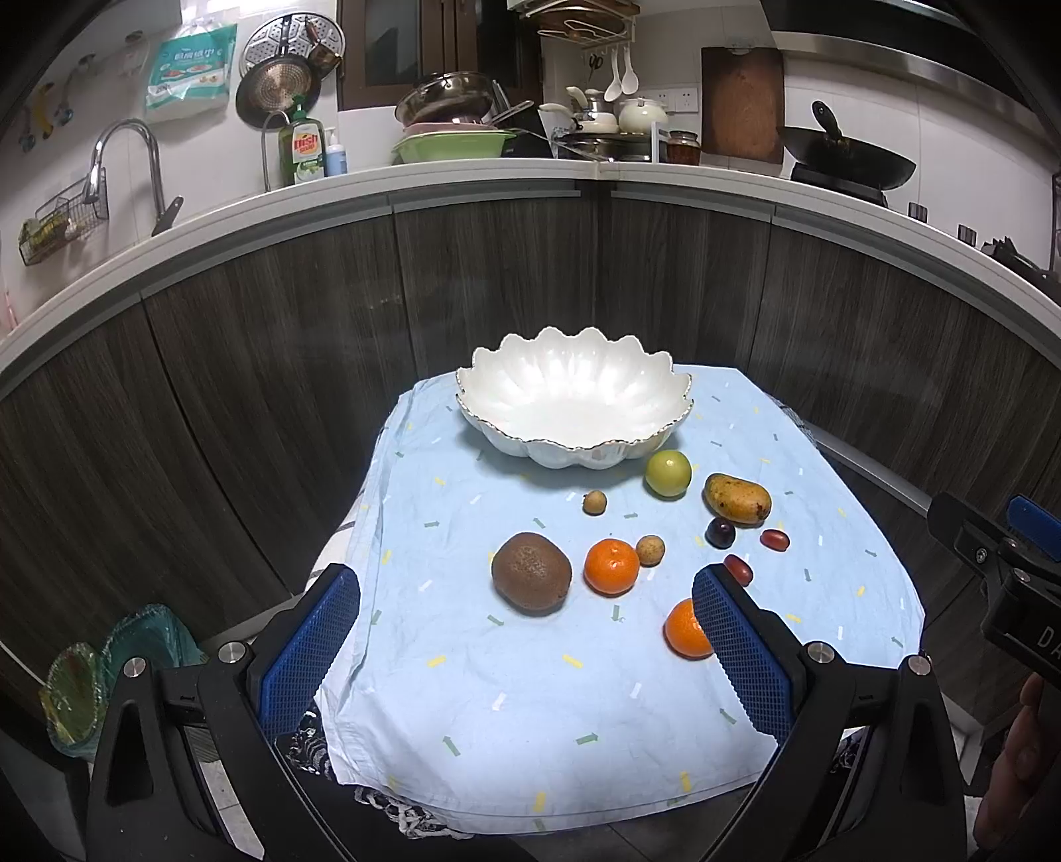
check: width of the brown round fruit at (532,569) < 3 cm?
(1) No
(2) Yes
(1)
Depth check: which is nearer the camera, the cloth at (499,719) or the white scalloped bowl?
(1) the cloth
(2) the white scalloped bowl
(1)
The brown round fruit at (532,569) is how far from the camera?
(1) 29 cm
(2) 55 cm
(1)
